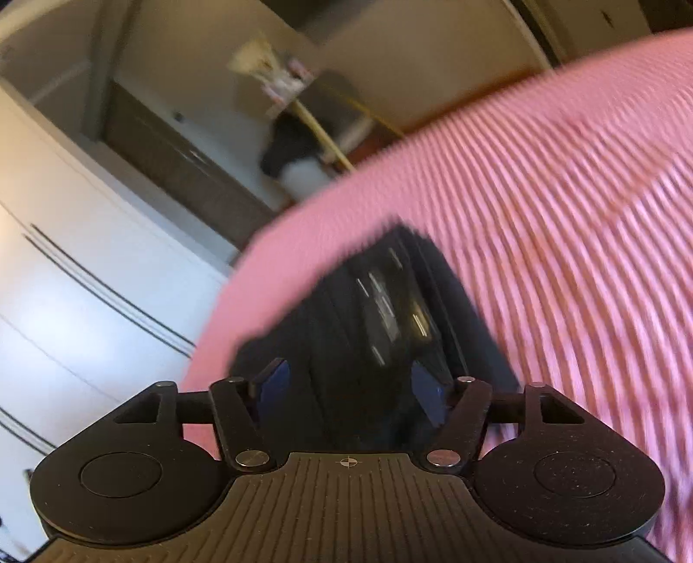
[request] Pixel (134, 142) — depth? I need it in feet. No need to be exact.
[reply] 8 feet
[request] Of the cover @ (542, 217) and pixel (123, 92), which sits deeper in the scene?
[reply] pixel (123, 92)
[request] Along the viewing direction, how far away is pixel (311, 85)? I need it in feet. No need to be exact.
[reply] 6 feet
